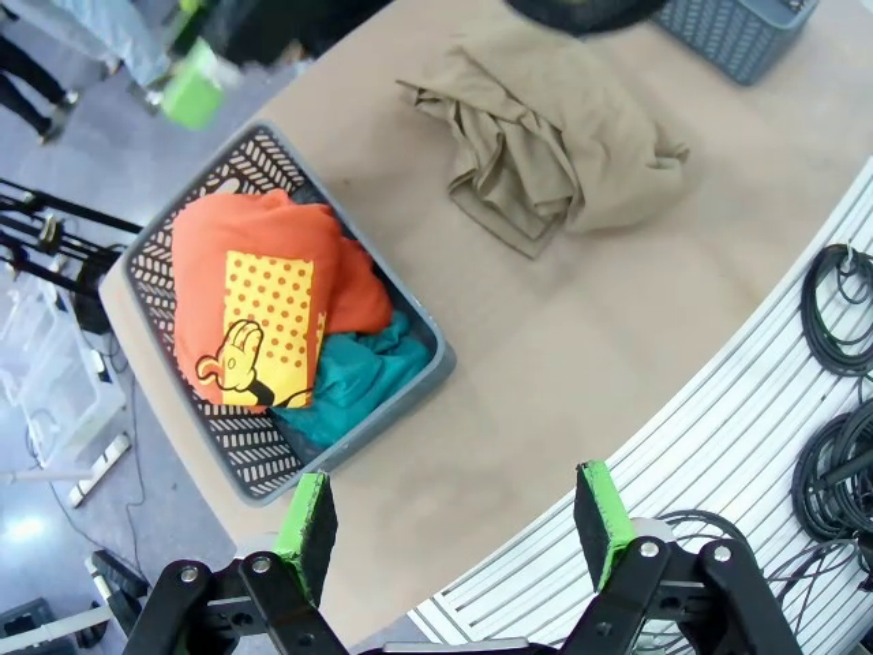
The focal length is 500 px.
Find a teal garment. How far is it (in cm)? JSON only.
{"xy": [362, 388], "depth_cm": 44.4}
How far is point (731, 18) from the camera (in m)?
0.38
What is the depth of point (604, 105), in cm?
43.9
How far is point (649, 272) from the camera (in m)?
0.46
